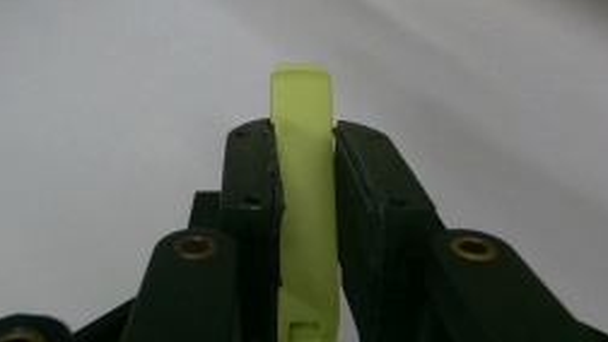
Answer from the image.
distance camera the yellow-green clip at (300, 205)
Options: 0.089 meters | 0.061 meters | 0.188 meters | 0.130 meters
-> 0.089 meters
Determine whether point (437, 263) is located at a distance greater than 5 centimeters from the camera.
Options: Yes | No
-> Yes
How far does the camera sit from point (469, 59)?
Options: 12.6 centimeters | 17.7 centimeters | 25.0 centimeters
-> 17.7 centimeters
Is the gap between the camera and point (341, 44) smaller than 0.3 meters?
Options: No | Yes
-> Yes
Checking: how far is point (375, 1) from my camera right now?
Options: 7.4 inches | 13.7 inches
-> 7.4 inches
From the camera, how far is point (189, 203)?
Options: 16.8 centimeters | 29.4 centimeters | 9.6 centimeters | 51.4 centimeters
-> 16.8 centimeters
